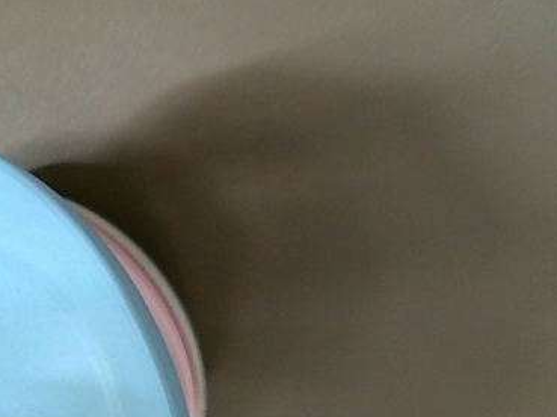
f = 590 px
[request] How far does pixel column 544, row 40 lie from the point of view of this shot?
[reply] 22 centimetres.
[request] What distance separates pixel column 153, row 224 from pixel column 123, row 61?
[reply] 8 centimetres.
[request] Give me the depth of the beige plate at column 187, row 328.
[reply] 28 centimetres.
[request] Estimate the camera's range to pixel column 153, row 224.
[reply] 28 centimetres.
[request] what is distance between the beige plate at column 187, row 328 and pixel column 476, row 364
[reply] 13 centimetres.
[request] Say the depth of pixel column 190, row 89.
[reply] 26 centimetres.
